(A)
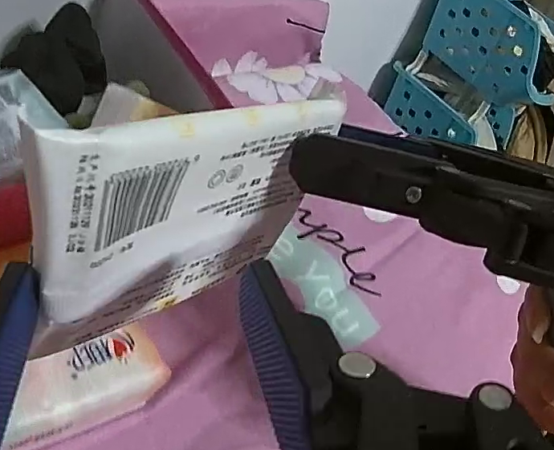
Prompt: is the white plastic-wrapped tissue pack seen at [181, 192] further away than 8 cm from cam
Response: Yep.

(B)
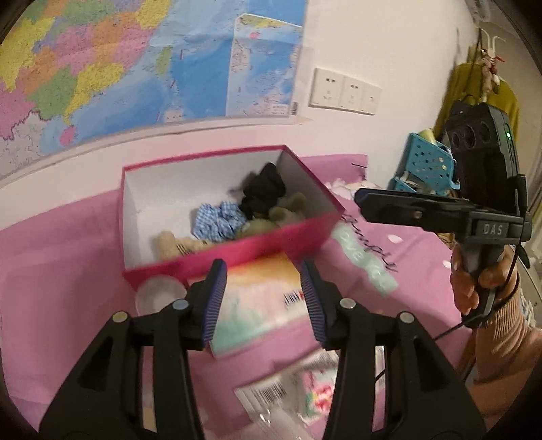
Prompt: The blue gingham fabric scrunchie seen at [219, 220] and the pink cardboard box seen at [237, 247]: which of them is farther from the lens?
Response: The blue gingham fabric scrunchie.

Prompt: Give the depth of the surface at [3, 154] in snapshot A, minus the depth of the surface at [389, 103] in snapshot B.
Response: -28.8 cm.

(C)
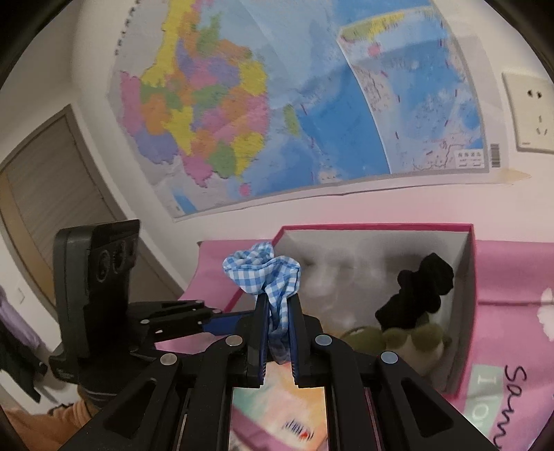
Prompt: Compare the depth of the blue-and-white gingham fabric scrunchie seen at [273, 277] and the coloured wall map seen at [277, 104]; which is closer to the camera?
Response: The blue-and-white gingham fabric scrunchie.

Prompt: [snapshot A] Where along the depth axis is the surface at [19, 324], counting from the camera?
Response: 9.0 cm.

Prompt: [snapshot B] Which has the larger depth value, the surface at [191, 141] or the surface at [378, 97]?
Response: The surface at [378, 97].

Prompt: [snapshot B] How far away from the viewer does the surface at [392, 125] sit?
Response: 56.4 cm.

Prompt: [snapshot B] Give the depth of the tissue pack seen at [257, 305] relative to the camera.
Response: 19.5 cm.

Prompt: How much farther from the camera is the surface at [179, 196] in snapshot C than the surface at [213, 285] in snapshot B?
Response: 51.0 cm.

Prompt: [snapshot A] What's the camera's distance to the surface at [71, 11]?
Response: 26.4 cm.

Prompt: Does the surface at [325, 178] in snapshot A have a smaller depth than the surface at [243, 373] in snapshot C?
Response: Nope.

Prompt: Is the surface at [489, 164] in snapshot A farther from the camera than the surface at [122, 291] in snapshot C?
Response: Yep.

